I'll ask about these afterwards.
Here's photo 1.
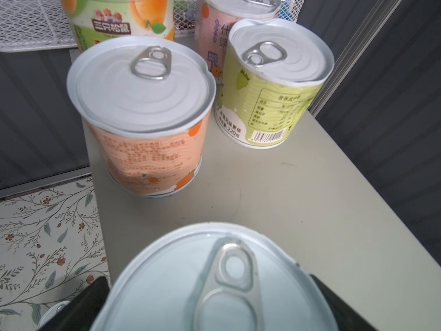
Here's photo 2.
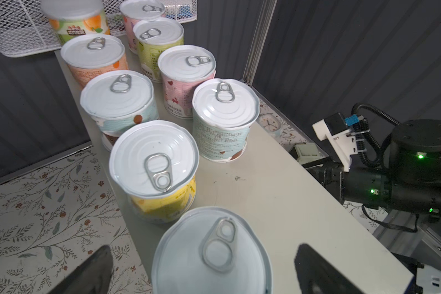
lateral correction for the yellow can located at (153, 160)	Left.
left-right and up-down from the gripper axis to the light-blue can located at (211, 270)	6 mm to the right, 29 mm down.
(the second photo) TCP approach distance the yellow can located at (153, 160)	79 mm.
